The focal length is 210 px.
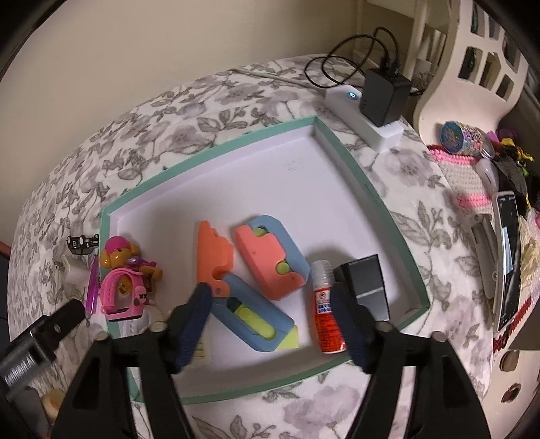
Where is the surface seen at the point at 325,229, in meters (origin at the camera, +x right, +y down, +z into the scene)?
(0.053, -0.003, 0.190)

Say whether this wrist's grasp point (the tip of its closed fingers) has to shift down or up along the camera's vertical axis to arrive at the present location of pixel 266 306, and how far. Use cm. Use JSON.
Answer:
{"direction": "down", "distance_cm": 2.2}

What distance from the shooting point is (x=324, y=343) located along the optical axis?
0.456ft

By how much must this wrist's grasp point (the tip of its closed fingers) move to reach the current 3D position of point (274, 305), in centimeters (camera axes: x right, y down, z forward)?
(0.3, 2.3, 3.1)

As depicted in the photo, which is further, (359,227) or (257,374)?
(359,227)

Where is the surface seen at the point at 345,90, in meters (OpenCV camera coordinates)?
(0.108, -0.200, 0.227)

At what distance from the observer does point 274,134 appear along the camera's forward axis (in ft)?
0.713

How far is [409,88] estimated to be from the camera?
0.144 metres

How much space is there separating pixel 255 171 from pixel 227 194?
41 millimetres

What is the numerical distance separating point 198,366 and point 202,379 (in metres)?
0.013

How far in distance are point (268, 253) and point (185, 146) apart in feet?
0.650

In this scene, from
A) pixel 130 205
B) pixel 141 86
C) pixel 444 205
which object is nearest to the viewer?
pixel 444 205

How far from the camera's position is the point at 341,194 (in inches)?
7.89

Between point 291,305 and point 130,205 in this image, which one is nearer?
point 291,305

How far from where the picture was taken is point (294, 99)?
265 mm

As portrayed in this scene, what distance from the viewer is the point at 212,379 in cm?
15.2

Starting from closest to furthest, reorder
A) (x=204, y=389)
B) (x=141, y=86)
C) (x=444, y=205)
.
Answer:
(x=204, y=389), (x=444, y=205), (x=141, y=86)

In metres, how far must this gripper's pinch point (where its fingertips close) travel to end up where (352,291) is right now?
0.057

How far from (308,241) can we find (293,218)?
27 millimetres

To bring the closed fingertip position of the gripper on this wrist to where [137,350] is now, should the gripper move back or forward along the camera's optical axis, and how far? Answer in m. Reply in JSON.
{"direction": "back", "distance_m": 0.075}

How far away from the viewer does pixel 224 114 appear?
0.881 ft

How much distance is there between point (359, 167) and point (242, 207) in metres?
0.122

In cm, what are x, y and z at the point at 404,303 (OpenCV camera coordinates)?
(12.6, 6.6, 15.4)

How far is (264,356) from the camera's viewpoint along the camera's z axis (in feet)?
0.511

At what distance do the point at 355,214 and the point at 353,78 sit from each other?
296 mm

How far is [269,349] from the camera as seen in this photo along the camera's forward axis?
0.460 ft

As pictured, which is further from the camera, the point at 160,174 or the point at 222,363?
the point at 160,174
